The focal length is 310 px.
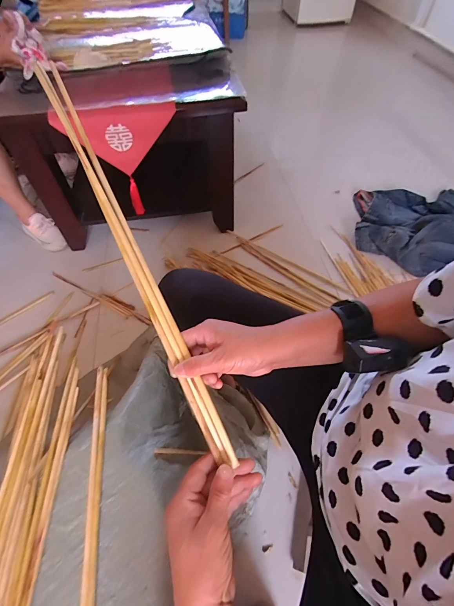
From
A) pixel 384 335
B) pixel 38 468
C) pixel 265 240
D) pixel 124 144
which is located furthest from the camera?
pixel 265 240

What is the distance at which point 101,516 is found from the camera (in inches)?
17.98

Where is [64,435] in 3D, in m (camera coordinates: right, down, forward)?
(-0.277, 0.225, 0.521)

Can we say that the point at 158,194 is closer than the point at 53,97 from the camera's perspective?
No

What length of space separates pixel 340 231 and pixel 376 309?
0.922m

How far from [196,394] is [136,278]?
0.150m

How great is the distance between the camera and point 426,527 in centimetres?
23.7

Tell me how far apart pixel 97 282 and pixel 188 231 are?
374 millimetres

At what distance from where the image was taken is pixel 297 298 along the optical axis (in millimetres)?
1006

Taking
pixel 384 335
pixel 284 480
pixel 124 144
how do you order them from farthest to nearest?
1. pixel 124 144
2. pixel 284 480
3. pixel 384 335

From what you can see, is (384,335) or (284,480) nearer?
(384,335)

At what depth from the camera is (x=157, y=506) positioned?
1.520 ft

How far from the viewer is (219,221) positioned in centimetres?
117.7

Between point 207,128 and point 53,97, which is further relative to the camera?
point 207,128

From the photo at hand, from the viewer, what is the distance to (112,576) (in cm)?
41.5

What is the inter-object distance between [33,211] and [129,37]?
0.757 m

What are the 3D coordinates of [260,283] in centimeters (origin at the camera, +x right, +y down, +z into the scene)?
(11.5, -6.6, 103.9)

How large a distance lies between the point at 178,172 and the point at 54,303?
23.64 inches

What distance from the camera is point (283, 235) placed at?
3.881ft

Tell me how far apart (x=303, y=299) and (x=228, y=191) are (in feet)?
1.556

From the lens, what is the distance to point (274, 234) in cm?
118.7

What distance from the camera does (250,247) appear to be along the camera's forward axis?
1.150m

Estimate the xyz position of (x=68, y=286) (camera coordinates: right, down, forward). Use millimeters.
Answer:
(-554, -57, 1066)
